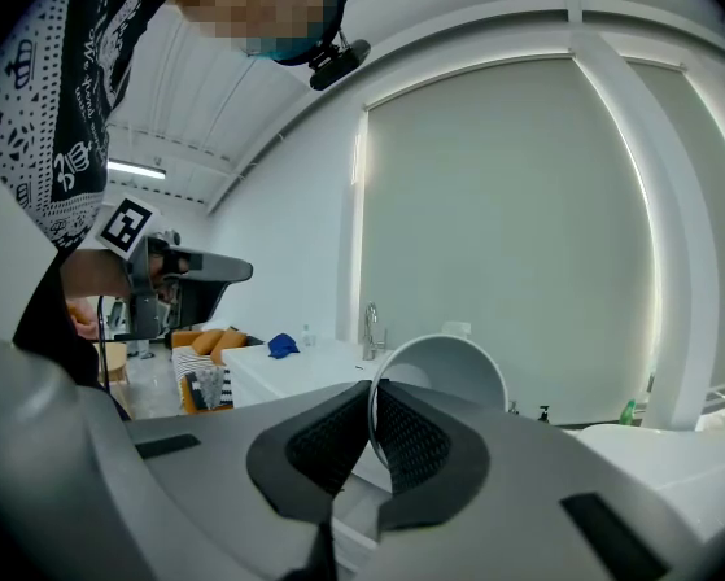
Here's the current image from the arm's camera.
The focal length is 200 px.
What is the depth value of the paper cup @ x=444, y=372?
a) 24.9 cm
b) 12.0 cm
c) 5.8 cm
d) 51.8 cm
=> b
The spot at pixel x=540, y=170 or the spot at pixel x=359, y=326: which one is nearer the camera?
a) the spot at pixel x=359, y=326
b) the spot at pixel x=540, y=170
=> b
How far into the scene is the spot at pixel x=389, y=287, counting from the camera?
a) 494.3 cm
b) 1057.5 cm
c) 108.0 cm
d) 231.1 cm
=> c
